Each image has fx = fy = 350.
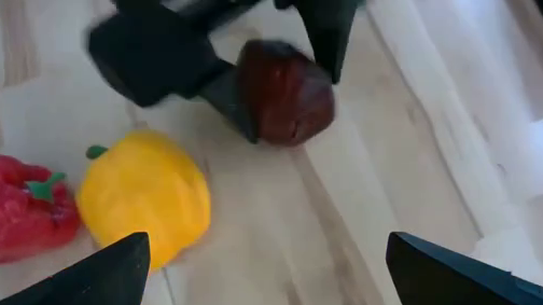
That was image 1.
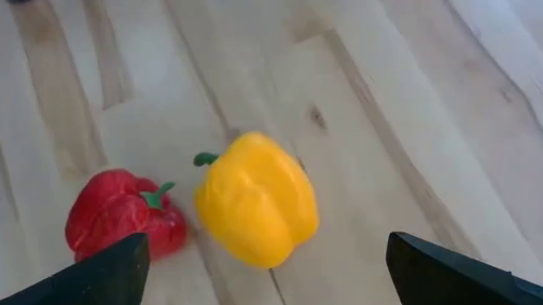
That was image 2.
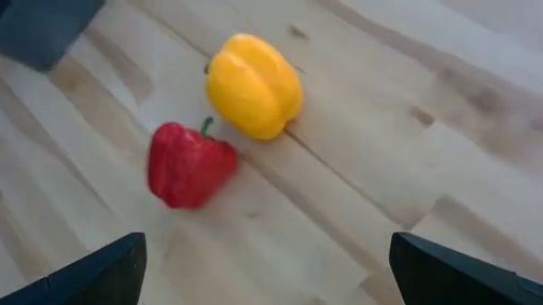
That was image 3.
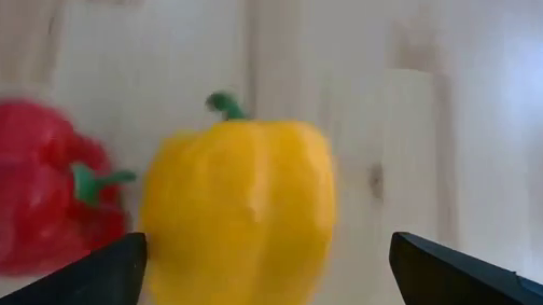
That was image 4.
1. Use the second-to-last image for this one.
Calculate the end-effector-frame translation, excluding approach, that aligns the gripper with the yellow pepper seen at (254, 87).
It needs 0.1 inches left and 1.5 inches up.
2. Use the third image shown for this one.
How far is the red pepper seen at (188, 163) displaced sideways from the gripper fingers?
I'd say 2.2 inches left.
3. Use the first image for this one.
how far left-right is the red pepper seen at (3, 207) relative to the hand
Best guess: 6.0 inches left.
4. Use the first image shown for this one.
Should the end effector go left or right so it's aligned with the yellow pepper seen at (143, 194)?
Hmm, left.
